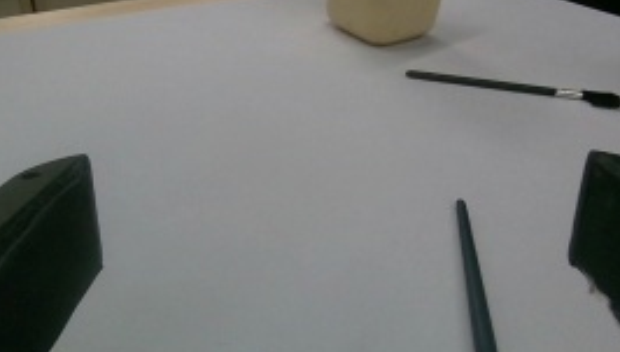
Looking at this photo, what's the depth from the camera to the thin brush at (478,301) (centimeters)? 21.6
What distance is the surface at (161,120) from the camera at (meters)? 0.310
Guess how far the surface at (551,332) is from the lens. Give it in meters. 0.213
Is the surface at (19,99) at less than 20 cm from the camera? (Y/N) N
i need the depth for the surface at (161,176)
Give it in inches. 10.5
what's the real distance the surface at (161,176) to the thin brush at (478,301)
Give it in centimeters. 16.5
